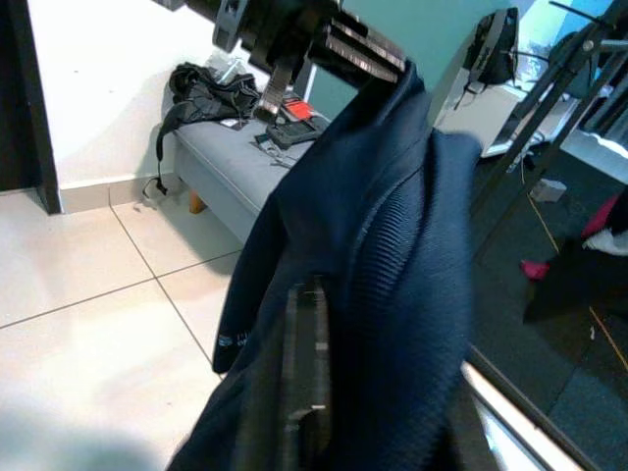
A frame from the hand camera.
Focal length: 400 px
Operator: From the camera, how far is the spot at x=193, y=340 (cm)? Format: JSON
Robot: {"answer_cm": 95.6}
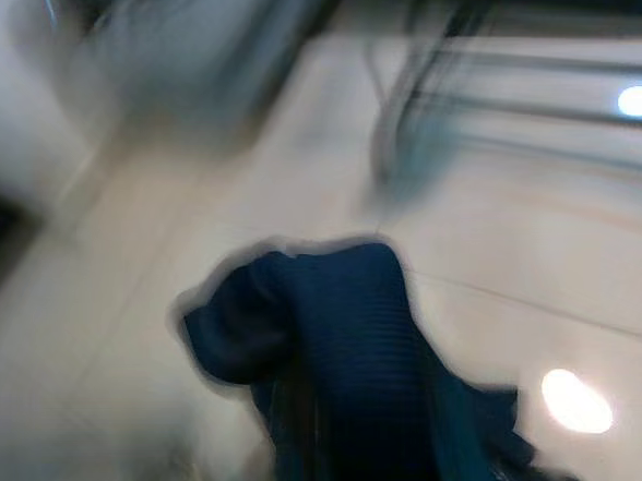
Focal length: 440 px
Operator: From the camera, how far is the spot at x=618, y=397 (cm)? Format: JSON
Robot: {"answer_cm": 66.5}
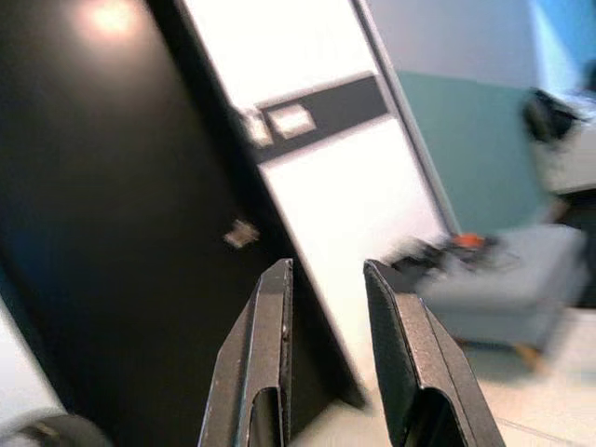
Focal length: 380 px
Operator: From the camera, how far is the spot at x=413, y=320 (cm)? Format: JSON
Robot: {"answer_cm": 8.1}
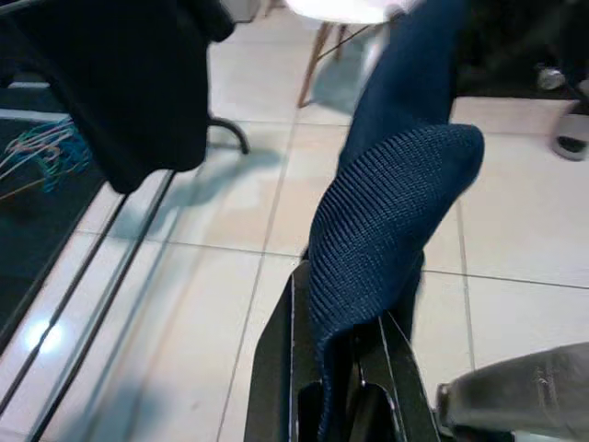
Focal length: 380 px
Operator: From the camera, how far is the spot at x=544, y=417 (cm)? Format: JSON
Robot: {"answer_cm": 35.0}
